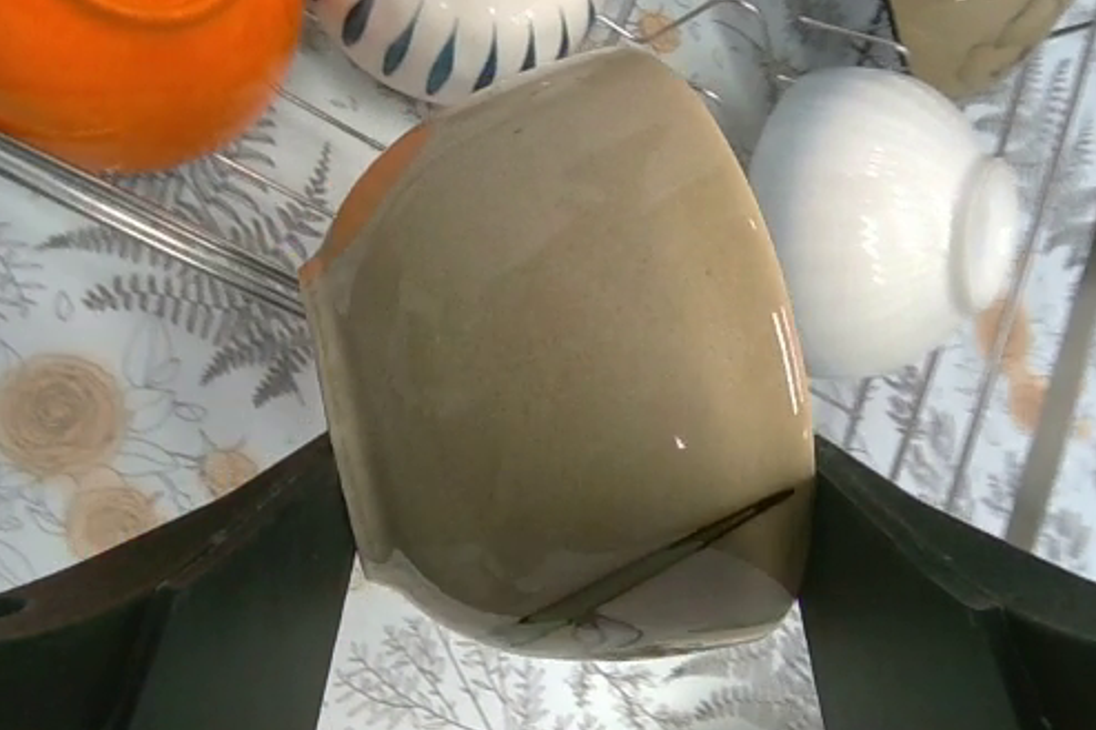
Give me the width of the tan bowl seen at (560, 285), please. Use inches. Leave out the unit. 2.7
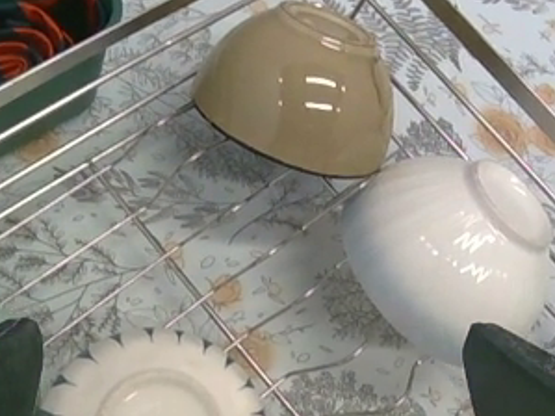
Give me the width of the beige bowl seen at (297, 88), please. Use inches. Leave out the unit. 3.9
